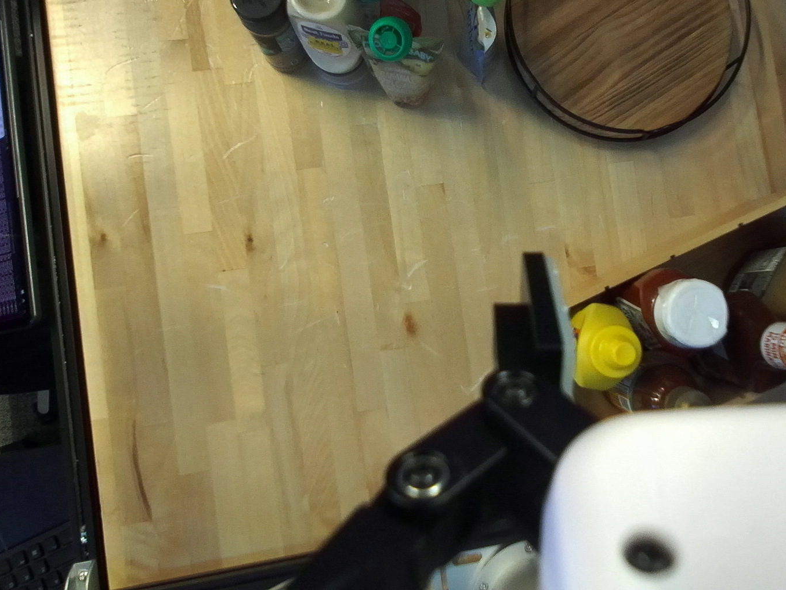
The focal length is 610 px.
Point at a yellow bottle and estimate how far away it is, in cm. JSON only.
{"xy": [607, 349], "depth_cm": 44.6}
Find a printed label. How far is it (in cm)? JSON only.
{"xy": [777, 334], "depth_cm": 44.5}
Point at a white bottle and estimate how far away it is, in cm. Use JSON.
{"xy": [325, 9], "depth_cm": 47.4}
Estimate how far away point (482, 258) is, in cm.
60.5
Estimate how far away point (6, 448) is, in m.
1.42
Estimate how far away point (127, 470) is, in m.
0.56
